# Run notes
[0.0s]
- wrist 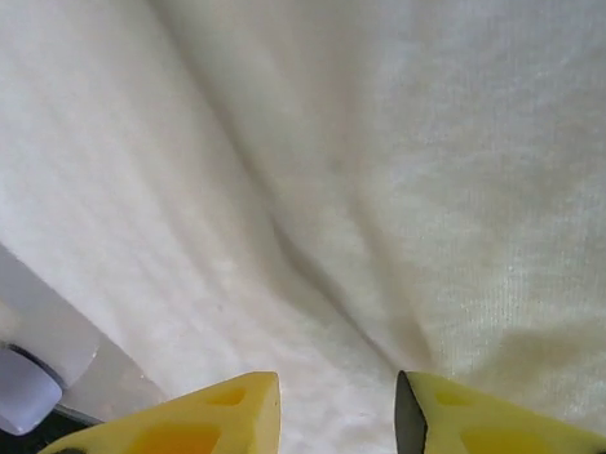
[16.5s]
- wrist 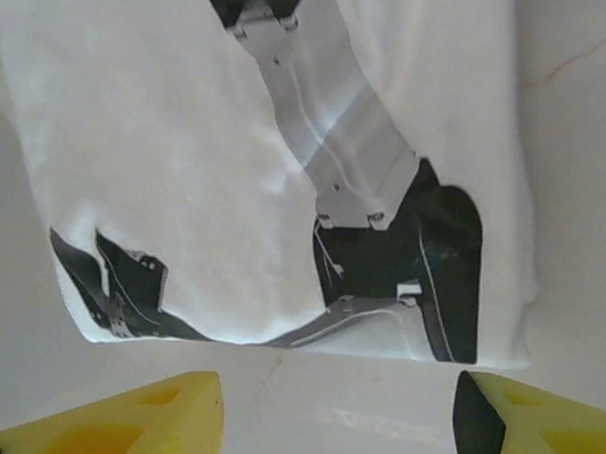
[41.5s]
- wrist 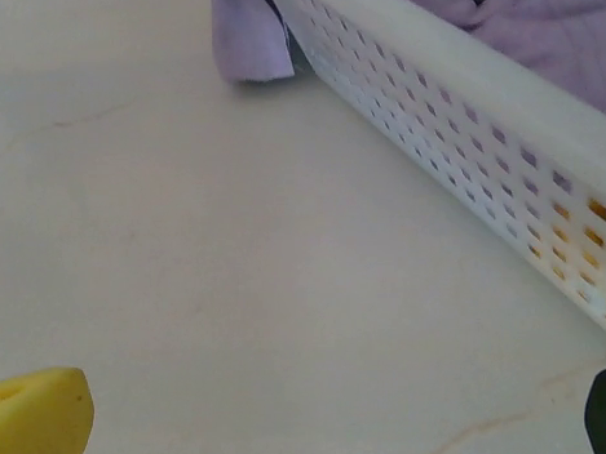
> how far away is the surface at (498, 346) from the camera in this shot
Depth: 0.168 m.
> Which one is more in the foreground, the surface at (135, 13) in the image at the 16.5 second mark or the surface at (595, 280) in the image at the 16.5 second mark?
Looks like the surface at (595, 280) in the image at the 16.5 second mark.
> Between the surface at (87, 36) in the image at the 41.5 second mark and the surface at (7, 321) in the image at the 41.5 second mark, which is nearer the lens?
The surface at (7, 321) in the image at the 41.5 second mark, I think.
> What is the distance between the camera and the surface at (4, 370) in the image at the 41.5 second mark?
The surface at (4, 370) in the image at the 41.5 second mark sits about 0.201 m away.
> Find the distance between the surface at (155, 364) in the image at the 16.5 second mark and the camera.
Its depth is about 0.306 m.
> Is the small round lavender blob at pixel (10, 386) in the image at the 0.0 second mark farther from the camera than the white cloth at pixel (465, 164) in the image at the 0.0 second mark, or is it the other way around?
The small round lavender blob sits farther back.
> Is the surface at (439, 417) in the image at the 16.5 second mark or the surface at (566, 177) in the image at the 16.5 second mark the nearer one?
The surface at (566, 177) in the image at the 16.5 second mark is closer to the camera.
